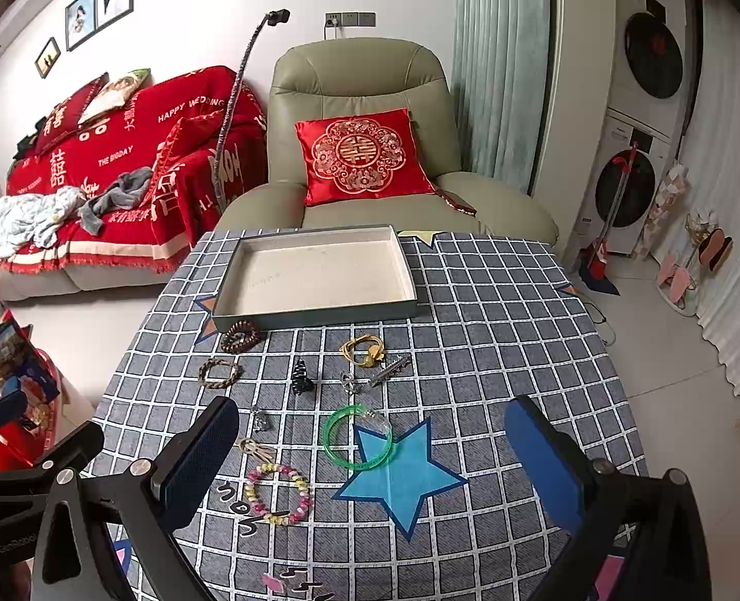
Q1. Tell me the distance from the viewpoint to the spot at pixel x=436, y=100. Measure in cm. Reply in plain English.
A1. The spot at pixel x=436, y=100 appears at a camera distance of 107.8 cm.

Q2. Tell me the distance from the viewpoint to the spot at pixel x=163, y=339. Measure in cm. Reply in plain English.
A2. The spot at pixel x=163, y=339 appears at a camera distance of 41.9 cm.

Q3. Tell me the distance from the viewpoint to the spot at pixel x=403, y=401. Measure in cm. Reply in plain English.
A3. The spot at pixel x=403, y=401 appears at a camera distance of 35.2 cm.

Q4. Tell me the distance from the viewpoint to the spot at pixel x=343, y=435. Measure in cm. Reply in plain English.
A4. The spot at pixel x=343, y=435 appears at a camera distance of 32.1 cm.

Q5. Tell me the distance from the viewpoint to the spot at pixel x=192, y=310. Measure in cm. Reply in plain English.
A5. The spot at pixel x=192, y=310 appears at a camera distance of 46.5 cm.

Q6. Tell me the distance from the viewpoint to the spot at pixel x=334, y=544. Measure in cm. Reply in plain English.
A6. The spot at pixel x=334, y=544 appears at a camera distance of 23.1 cm.

